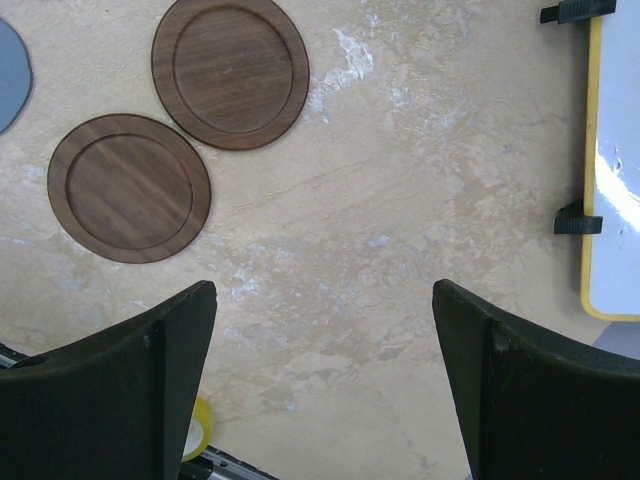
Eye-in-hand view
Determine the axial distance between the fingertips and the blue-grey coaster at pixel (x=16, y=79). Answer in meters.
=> 0.12 meters
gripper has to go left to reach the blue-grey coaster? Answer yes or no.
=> yes
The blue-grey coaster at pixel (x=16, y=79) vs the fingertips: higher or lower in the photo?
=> higher
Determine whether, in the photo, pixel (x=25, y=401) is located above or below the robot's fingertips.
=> below
